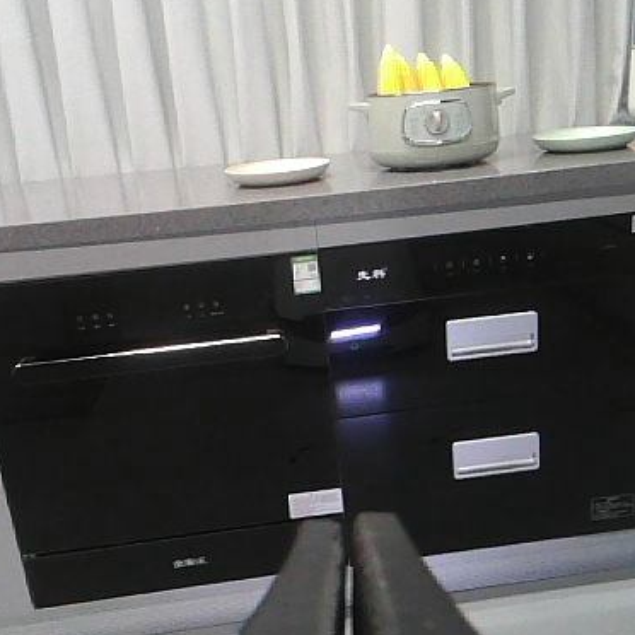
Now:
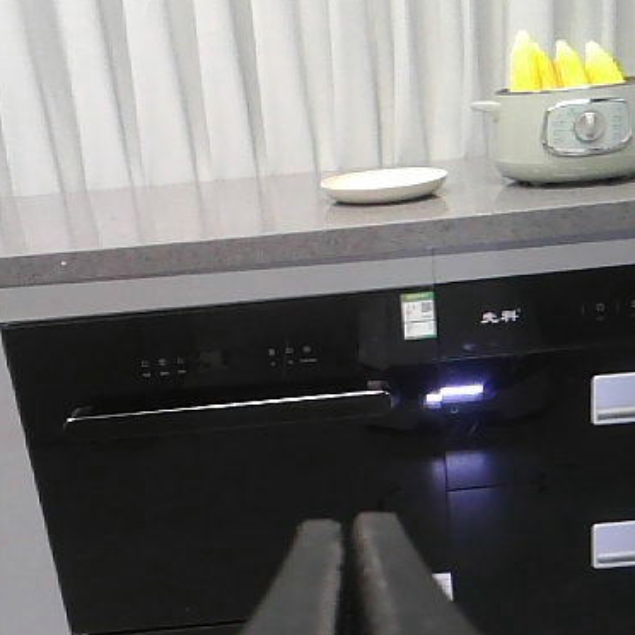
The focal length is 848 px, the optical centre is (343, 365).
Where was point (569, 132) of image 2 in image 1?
[421, 127]
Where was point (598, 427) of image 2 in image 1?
[452, 363]
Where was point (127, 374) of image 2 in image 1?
[65, 328]
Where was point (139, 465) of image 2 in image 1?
[77, 405]
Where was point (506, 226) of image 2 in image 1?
[371, 200]
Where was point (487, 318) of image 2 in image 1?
[361, 275]
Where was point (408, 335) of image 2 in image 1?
[298, 291]
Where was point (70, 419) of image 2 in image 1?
[18, 365]
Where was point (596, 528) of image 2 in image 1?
[455, 445]
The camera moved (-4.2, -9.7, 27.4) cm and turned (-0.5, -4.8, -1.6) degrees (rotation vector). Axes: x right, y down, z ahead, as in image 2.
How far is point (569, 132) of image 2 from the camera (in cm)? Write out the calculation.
In image 1: (421, 127)
Lens distortion: small
Without the rotation = (421, 127) rotated by (0.5, 4.8, 1.6) degrees = (501, 119)
Parallax in x = 501 − 569 = -68 px
Pixels from centre = 501 − 343 = 158 px
Depth = (focal length × move right − pixels from centre × move ahead) / parallax = (848 × (-4.2) − 158 × 27.4) / (-68) = (-3561.6 − 4329.2) / (-68) = -7890.8 / (-68) = 116.0 cm
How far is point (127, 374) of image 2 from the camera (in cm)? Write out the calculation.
In image 1: (65, 328)
Lens distortion: small
Without the rotation = (65, 328) rotated by (0.5, 4.8, 1.6) degrees = (143, 315)
Parallax in y = 315 − 374 = -59 px
Pixels from centre = 315 − 365 = -50 px
Depth = (focal length × move down − pixels from centre × move ahead) / parallax = (848 × (-9.7) − (-50) × 27.4) / (-59) = (-8225.6 − (-1370)) / (-59) = -6855.6 / (-59) = 116.2 cm
